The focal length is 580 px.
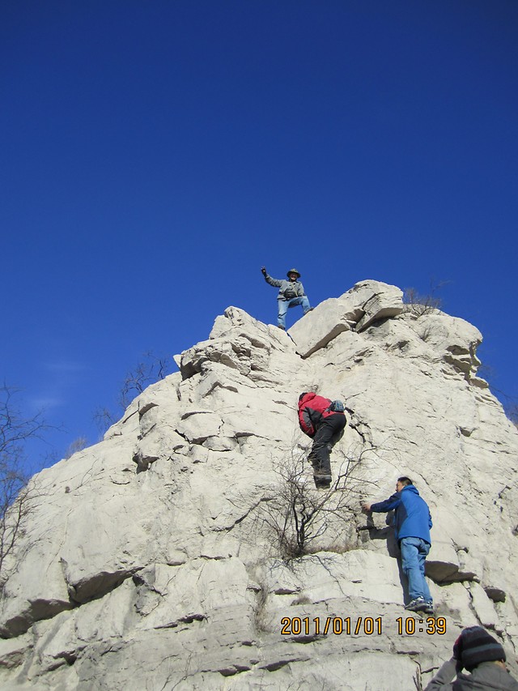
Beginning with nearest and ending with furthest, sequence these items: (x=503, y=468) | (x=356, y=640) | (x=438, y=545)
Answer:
(x=356, y=640) < (x=438, y=545) < (x=503, y=468)

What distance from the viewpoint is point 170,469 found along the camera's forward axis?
311 inches

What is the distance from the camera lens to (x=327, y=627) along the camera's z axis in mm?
5805

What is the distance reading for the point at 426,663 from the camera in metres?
5.58

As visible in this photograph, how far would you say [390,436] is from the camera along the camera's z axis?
27.6ft

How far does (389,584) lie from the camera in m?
6.30

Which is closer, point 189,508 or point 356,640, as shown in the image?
point 356,640

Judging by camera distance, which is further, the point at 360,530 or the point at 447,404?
the point at 447,404

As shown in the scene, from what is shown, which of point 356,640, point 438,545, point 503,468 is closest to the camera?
point 356,640

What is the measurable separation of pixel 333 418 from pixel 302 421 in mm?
471

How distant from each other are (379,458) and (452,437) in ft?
4.79

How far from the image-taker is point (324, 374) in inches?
410

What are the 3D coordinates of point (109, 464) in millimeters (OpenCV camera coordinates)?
(-2190, 1745, 8508)

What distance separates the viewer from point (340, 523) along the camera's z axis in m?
7.15

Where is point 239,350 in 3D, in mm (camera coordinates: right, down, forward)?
(-330, 84, 10078)

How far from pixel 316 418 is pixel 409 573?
2683 millimetres

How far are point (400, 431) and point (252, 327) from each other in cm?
356

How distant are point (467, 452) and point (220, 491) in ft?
12.7

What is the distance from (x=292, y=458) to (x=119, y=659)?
311cm

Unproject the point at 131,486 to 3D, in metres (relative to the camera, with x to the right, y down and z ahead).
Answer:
(-1.76, 1.95, 8.02)

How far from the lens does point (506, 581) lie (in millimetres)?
7129

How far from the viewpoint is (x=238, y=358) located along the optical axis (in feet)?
32.8

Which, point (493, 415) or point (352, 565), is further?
point (493, 415)
